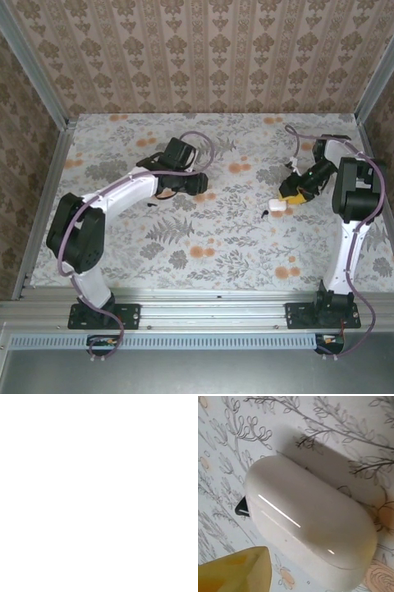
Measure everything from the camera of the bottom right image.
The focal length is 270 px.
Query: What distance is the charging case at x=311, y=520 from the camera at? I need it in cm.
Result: 9.1 centimetres.
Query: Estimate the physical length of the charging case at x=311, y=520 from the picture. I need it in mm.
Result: 58 millimetres.
